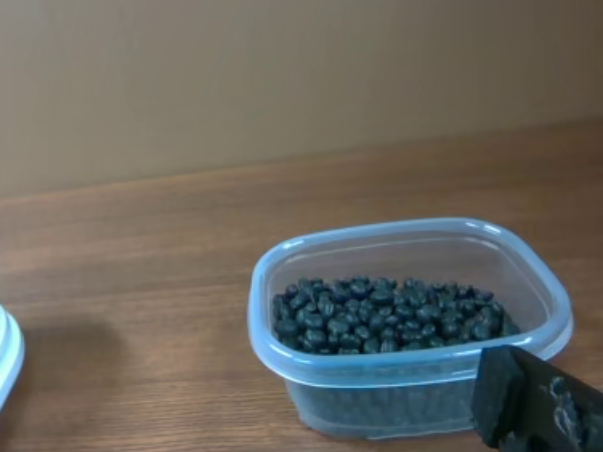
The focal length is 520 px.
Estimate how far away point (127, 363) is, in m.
0.36
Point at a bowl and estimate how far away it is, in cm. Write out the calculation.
Location: (395, 395)
Opposite edges: (252, 345), (571, 311)
Span in pixels = √((571 - 252)² + (345 - 311)²) = 321 px
True span ≈ 15.2 cm
Depth = focal length × true span / span in pixels = 520 × 15.2 / 321 = 24.6 cm
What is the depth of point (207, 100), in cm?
60.6
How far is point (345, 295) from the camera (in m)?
0.31
